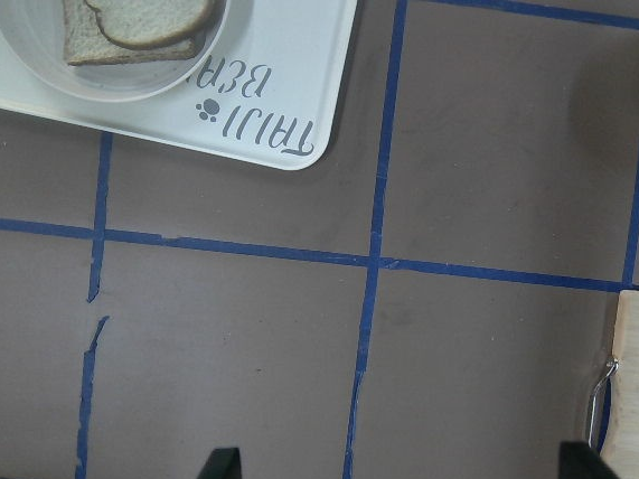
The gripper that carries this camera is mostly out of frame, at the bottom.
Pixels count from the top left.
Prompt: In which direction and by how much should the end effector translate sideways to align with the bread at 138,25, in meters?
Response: 0.186 meters left

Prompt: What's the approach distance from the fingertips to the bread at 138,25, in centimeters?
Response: 27.5 centimeters

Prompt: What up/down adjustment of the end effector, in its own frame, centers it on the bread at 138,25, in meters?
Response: 0.221 meters up

